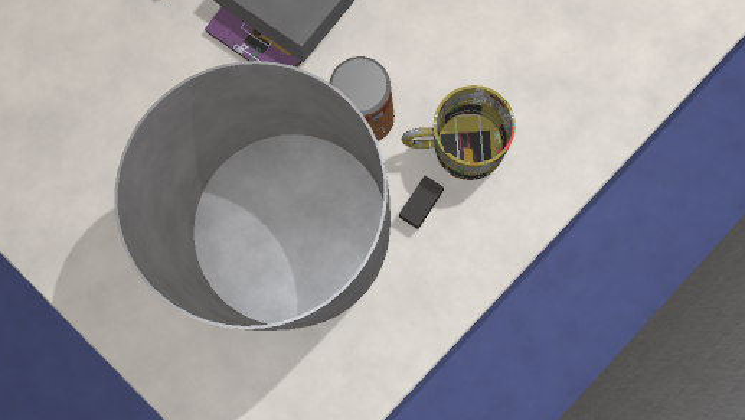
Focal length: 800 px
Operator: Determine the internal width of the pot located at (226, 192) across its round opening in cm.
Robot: 24.5 cm
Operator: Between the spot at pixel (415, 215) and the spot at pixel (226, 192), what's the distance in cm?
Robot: 23.0 cm
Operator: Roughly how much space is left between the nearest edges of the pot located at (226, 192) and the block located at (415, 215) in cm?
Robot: 1.1 cm
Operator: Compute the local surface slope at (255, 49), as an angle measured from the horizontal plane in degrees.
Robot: 0°
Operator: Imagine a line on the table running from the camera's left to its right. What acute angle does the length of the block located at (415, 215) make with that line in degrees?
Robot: 57°
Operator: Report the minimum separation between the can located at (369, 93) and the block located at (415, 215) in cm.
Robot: 7.1 cm
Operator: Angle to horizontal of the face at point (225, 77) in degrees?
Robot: 90°
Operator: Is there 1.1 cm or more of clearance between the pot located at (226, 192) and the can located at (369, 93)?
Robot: no
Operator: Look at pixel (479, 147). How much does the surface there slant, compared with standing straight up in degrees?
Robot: 90°
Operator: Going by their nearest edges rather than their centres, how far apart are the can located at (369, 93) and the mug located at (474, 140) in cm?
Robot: 2.5 cm
